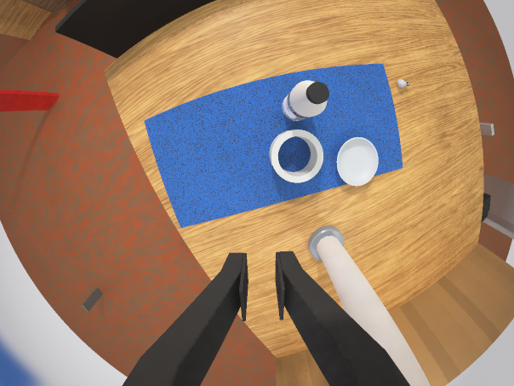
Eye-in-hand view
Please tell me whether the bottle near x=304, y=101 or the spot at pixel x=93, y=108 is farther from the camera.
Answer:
the spot at pixel x=93, y=108
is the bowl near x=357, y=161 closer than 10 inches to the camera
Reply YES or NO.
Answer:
NO
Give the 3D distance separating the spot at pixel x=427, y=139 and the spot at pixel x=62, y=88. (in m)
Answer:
around 2.477 metres
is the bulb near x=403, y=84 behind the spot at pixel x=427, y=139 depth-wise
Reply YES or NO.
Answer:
NO
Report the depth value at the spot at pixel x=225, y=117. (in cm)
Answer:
around 39.5 centimetres
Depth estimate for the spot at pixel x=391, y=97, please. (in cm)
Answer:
around 38.0 centimetres
